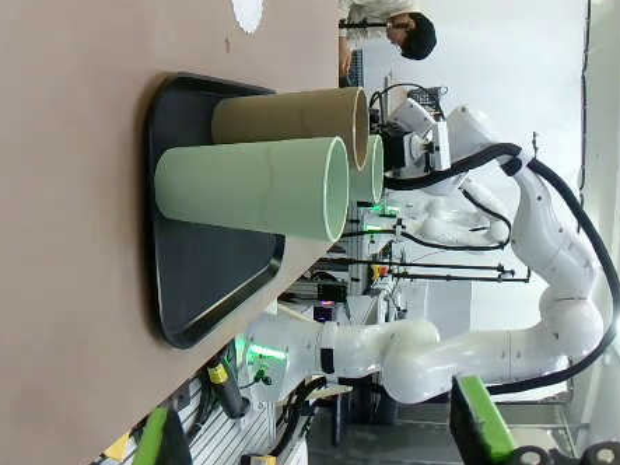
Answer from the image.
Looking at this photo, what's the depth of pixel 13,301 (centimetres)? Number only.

27.4

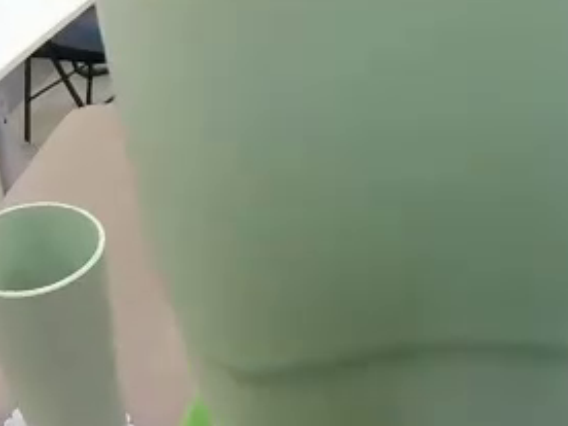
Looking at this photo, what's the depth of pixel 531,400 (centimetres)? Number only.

8.3

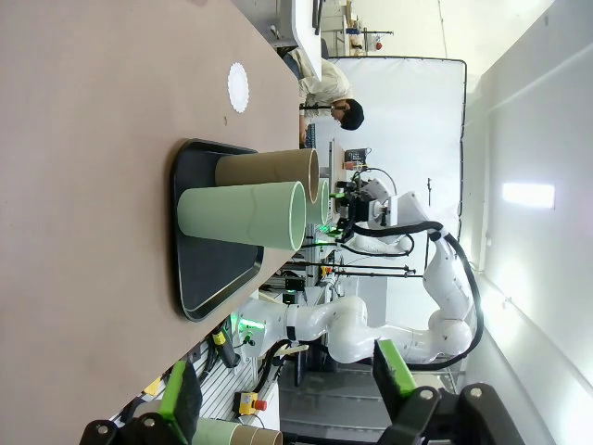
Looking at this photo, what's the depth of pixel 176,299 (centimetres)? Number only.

43.7

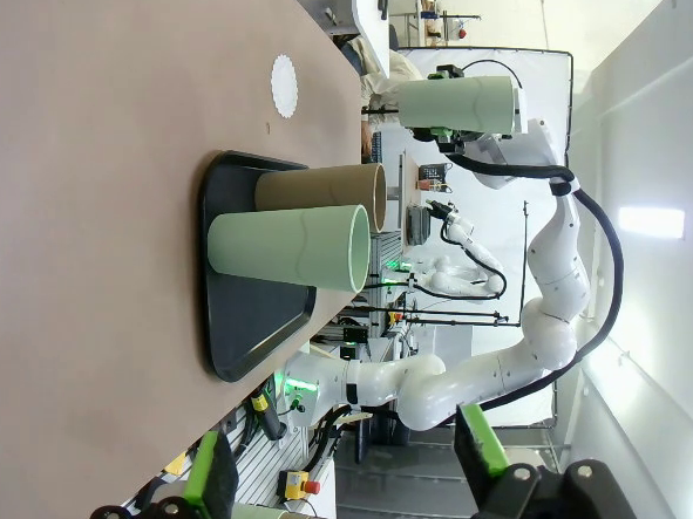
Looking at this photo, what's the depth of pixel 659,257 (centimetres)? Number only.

248.0

